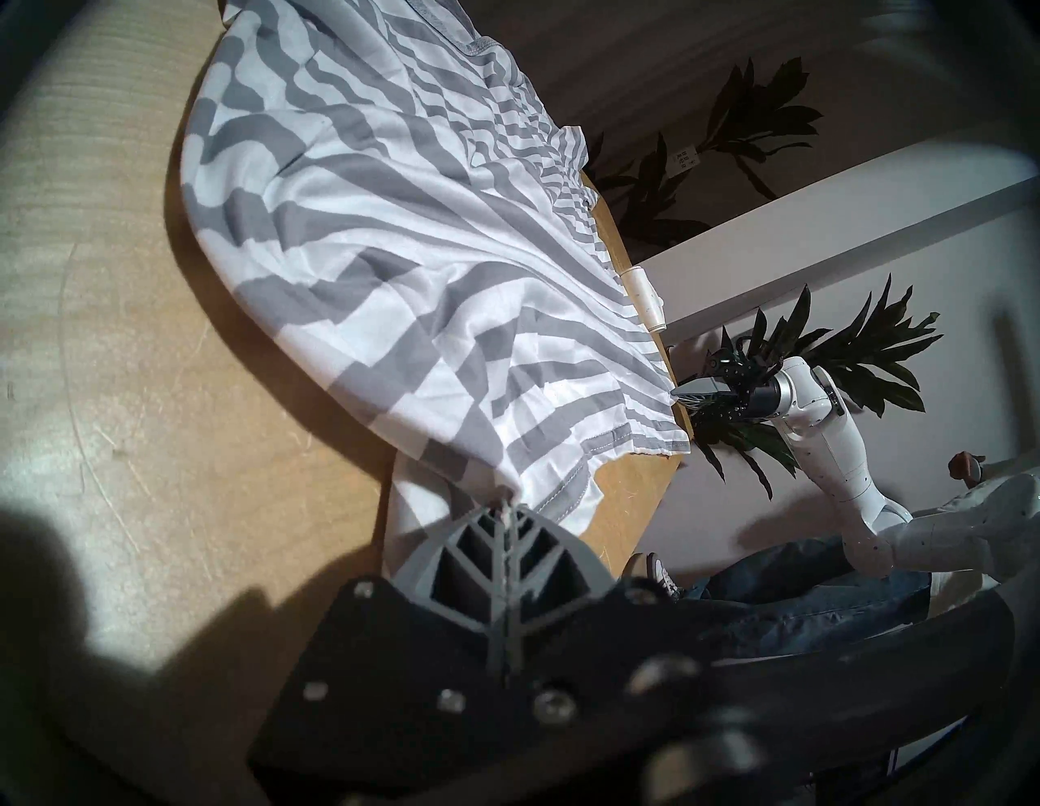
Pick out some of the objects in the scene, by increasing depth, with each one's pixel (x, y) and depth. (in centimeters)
1. white cylindrical object: [639, 289]; 63.4 cm
2. green leafy plant: [864, 358]; 109.7 cm
3. sneaker: [649, 566]; 114.9 cm
4. green leafy plant: [745, 114]; 116.4 cm

